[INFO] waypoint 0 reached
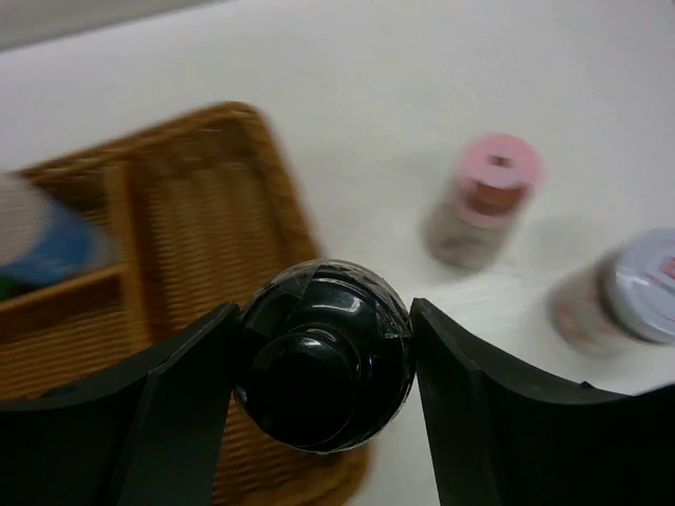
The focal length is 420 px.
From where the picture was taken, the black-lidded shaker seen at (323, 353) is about 103 millimeters away.
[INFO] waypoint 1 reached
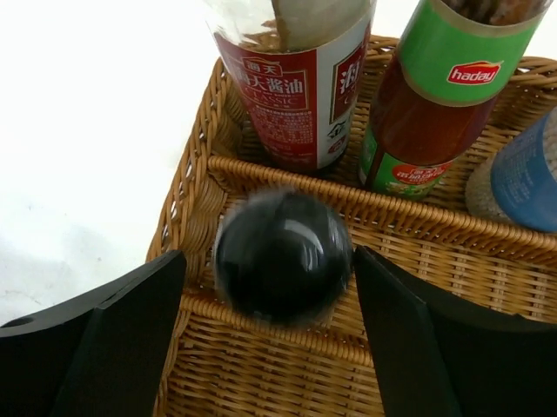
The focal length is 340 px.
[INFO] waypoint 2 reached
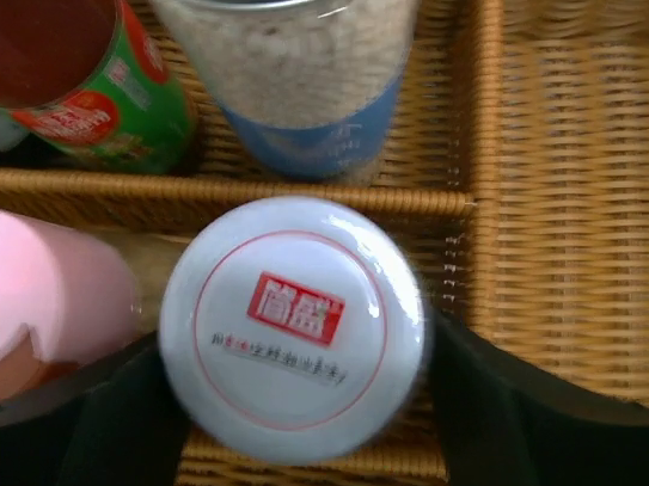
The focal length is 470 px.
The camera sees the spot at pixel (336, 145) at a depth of 137 millimeters.
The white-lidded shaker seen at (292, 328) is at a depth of 96 millimeters.
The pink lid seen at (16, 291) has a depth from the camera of 95 millimeters.
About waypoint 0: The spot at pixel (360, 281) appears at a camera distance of 122 millimeters.
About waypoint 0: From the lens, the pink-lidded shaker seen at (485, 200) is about 230 millimeters away.
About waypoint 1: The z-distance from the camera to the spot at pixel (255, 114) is 165 millimeters.
